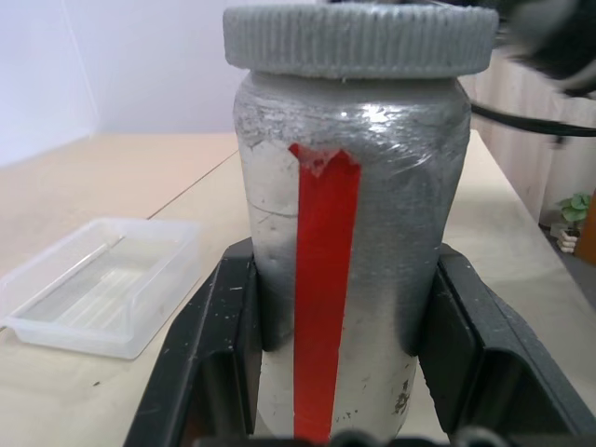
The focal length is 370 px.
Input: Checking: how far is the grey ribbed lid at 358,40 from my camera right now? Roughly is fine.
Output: 54 millimeters from the camera.
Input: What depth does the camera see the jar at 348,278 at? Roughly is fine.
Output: I'd say 66 millimeters.
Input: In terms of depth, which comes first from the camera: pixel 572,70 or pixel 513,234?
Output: The closer one is pixel 572,70.
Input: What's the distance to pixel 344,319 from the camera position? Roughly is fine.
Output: It's roughly 71 millimeters from the lens.
